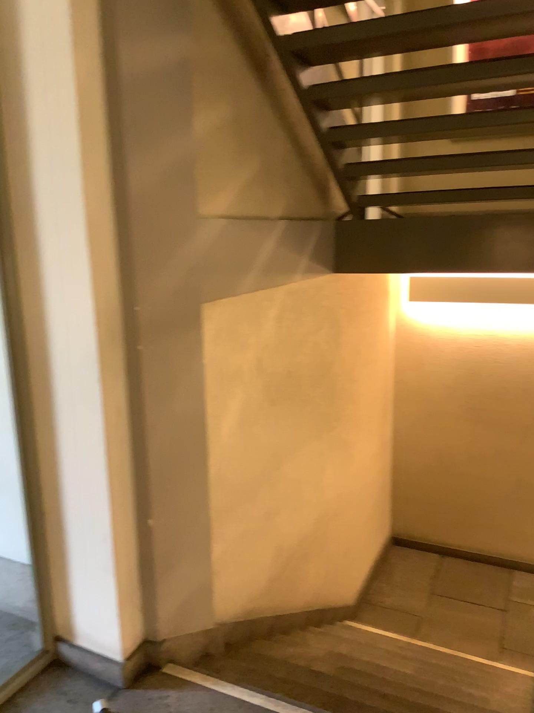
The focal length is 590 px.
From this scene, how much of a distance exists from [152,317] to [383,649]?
268 centimetres

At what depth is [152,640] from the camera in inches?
98.2

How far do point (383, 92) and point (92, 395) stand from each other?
203cm

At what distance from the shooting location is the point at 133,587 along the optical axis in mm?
2369

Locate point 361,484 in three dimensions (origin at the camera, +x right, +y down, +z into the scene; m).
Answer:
(0.80, 1.13, 4.93)

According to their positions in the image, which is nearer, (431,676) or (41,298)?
(41,298)

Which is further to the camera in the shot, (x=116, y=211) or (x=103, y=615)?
(x=103, y=615)

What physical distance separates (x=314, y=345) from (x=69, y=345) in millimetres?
2135

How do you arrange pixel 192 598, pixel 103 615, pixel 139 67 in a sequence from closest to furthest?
pixel 139 67, pixel 103 615, pixel 192 598

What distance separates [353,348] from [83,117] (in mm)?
3042

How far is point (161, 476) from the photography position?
251 centimetres

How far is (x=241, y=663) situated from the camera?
2.79 m

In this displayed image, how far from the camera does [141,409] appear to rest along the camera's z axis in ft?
7.56

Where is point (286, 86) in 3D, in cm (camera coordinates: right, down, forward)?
(11, -139, 314)

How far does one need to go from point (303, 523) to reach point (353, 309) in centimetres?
168

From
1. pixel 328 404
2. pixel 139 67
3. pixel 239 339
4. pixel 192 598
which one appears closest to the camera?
pixel 139 67

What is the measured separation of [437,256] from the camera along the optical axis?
3801 millimetres

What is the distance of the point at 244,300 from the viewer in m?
3.18

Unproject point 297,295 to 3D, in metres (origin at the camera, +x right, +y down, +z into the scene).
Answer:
(0.20, -0.34, 3.80)

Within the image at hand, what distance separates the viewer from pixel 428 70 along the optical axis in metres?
2.79

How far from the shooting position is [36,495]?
2.43 m

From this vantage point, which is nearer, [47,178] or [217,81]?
[47,178]

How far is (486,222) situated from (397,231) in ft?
1.81
